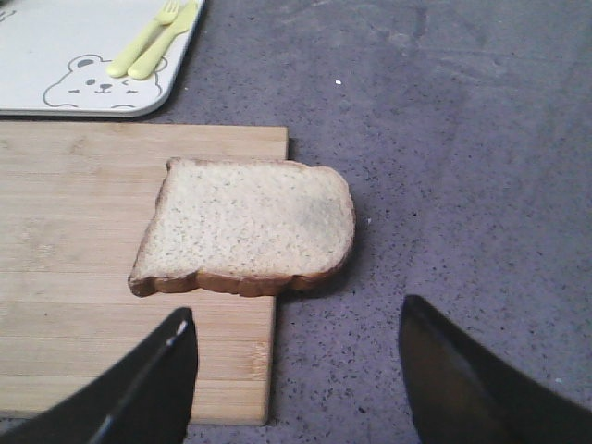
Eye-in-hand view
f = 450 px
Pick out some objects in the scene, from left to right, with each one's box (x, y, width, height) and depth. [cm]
1. wooden cutting board: [0, 121, 288, 304]; 34.1 cm
2. white tray: [0, 0, 200, 117]; 49.3 cm
3. yellow fork: [106, 0, 73, 78]; 46.5 cm
4. yellow knife: [128, 0, 71, 80]; 47.0 cm
5. bread slice: [129, 158, 226, 138]; 30.1 cm

